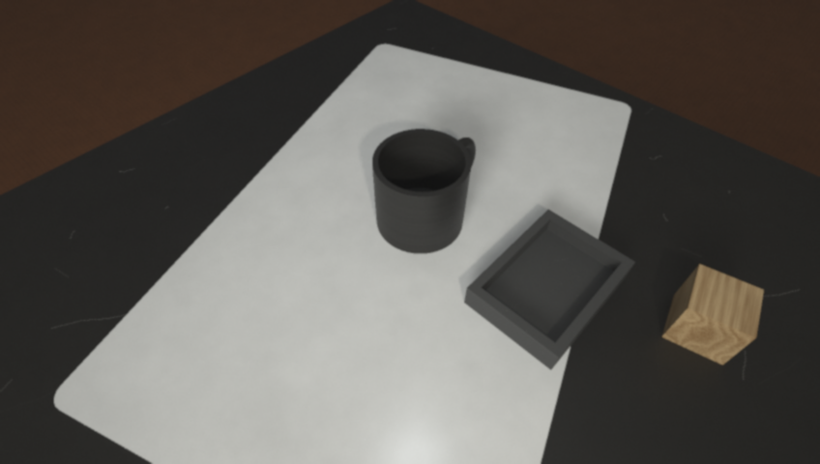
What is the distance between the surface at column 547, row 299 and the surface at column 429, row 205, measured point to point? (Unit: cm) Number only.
12
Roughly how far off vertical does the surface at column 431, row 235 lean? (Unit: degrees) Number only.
0
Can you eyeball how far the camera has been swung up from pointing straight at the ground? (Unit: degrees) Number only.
39
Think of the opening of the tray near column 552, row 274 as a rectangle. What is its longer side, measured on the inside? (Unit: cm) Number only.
10
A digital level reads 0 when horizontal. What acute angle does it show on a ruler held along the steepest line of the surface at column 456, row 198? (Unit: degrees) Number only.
90
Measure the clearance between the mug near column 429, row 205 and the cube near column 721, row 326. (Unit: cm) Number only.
18
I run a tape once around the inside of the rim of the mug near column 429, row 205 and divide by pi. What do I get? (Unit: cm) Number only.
7
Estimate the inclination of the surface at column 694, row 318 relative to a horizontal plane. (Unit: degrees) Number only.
90
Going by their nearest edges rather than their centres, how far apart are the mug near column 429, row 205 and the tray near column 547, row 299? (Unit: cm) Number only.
5
